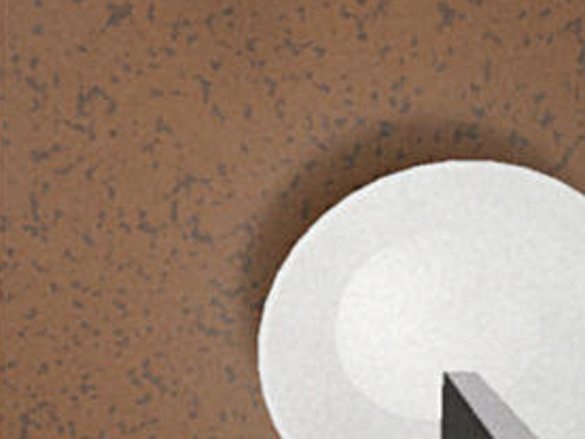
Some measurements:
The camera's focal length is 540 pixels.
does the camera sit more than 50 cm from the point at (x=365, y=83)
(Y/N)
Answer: N
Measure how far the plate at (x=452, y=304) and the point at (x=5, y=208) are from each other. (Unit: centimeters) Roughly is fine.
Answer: 20 cm
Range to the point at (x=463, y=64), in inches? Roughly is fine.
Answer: 9 in
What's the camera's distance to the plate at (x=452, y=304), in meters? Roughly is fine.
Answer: 0.25 m
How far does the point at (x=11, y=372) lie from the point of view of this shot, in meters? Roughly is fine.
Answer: 0.25 m
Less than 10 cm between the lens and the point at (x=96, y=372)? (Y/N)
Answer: N
